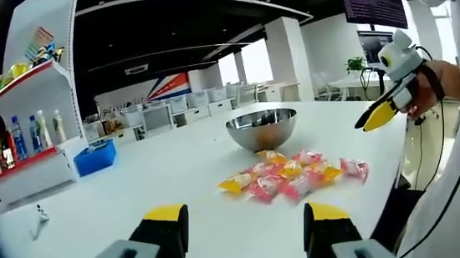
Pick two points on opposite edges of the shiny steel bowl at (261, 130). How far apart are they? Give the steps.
True span ≈ 16.1 cm
Opposite edges: (230, 135), (294, 125)
Span in pixels = √((294 − 230)² + (135 − 125)²) = 65 px
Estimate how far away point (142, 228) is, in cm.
6.6
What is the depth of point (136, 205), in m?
0.300
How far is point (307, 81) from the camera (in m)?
4.390
